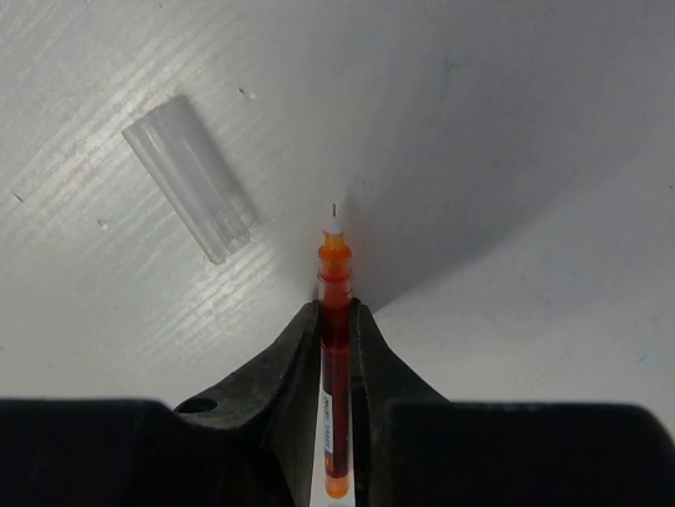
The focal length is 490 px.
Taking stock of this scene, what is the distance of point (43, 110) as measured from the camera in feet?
0.401

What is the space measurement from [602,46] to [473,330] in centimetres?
8.8

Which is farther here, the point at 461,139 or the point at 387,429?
the point at 461,139

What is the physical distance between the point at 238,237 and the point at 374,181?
1.65 inches

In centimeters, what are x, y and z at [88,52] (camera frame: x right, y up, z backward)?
(-5.8, 4.7, -11.5)

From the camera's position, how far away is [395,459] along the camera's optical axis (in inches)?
1.28

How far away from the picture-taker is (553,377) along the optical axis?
16.9cm

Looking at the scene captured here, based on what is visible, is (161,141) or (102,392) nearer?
(161,141)

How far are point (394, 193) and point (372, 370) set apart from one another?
0.185ft

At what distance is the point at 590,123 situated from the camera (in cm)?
12.2

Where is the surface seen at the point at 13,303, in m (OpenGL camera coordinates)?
(-0.100, -0.015, -0.153)

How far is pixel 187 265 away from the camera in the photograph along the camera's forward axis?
14.5cm

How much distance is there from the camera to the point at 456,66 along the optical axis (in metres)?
0.116

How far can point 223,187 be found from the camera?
0.434ft

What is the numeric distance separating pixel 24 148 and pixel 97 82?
0.093 feet

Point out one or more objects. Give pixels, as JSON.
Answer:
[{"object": "red pen", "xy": [333, 371]}, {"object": "clear cap", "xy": [191, 177]}]

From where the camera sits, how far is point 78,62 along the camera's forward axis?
0.116 m

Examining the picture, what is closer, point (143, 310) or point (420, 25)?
point (420, 25)
